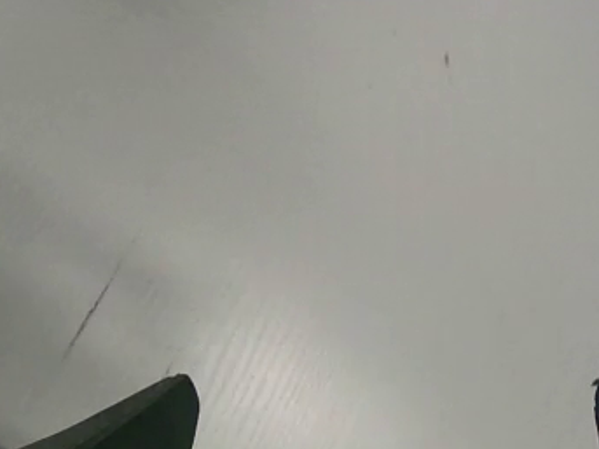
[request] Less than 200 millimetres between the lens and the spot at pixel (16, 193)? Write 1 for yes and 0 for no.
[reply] 0
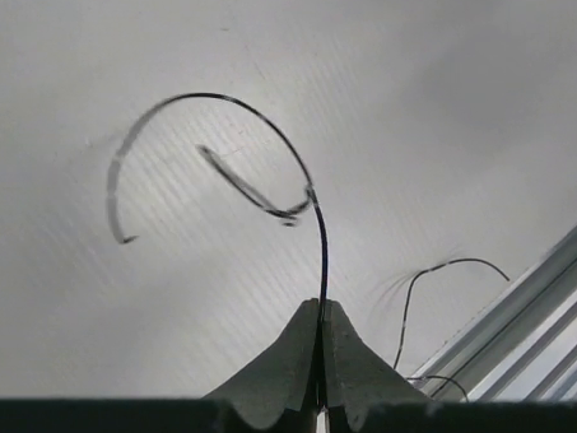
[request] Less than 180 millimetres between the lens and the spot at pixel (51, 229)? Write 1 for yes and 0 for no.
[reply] 0
